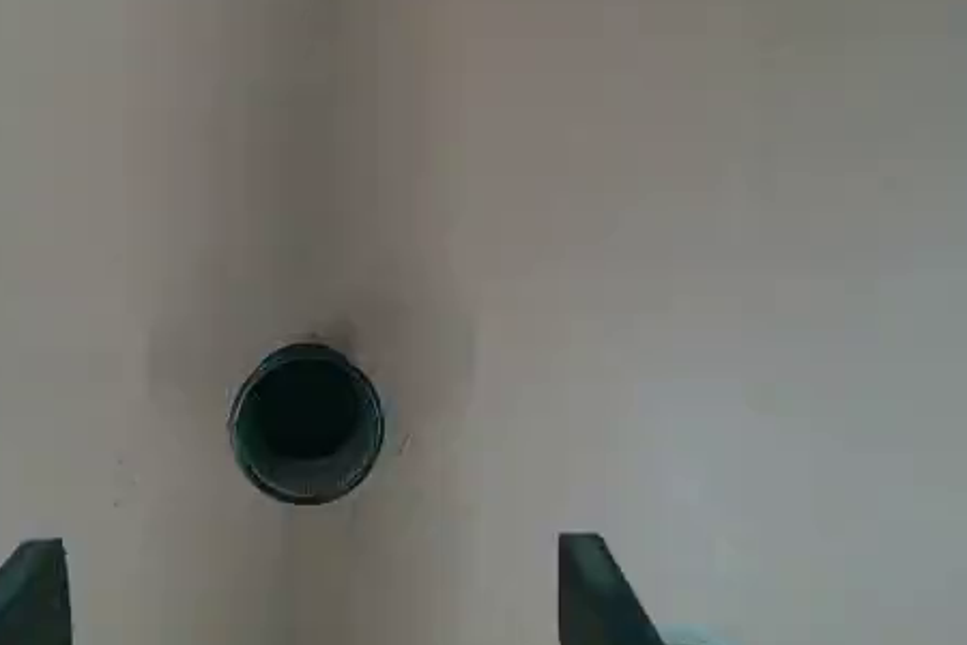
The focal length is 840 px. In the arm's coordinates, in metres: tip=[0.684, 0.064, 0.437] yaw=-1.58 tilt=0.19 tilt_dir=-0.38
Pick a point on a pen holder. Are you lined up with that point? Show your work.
Pen holder: pixel (308, 422)
Spot straight below the gripper: (314, 369)
Offset right in the image ≈ -0.004 m
Offset up in the image ≈ -0.036 m
Image right, in the arm's axes = (cos(yaw), sin(yaw)) = (cos(-1.58), sin(-1.58)) = (-0.009, -1.000)
Image up, in the arm's axes = (-sin(yaw), cos(yaw)) = (1.000, -0.009)
Move = offset right · image right + offset up · image up = -0.004 · (-0.009, -1.000) + (-0.036) · (1.000, -0.009) = (-0.036, 0.004) m
Target = tip + move = (0.684, 0.064) + (-0.036, 0.004) = (0.648, 0.068) m
Distance to move = √((-0.036)² + 0.004²) = 0.036 m
Lined up (within 0.02 m)? 0.036 ≥ 0.02, so no
